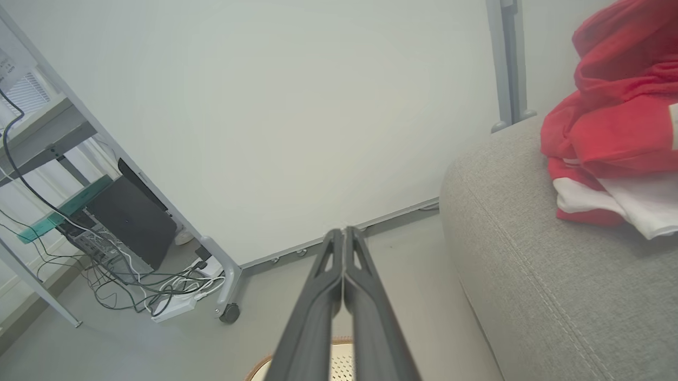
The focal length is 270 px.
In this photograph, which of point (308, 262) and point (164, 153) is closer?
point (164, 153)

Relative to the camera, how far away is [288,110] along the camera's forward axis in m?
0.69

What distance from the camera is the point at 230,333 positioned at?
0.81 m

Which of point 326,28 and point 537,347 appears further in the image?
point 326,28

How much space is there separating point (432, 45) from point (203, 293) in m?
1.14

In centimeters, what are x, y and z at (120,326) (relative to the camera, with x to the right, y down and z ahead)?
(-97.2, 60.4, 110.1)

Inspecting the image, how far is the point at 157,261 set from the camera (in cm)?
146.5

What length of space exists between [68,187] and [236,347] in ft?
7.55

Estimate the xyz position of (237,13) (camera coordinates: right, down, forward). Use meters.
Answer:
(-0.217, -0.377, 0.589)

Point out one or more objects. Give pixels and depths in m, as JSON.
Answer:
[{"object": "seat", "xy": [534, 266], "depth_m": 0.244}, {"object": "clothing", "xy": [616, 121], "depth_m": 0.204}]

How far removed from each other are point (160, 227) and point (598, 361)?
2.00 metres

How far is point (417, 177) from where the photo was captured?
2.584 feet

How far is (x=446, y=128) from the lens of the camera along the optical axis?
719 mm

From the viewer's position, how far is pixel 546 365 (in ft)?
0.68

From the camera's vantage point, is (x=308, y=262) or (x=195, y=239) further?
(x=195, y=239)

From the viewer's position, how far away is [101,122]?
695 mm

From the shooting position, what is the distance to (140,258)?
136.6cm

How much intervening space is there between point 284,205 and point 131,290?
3.795ft
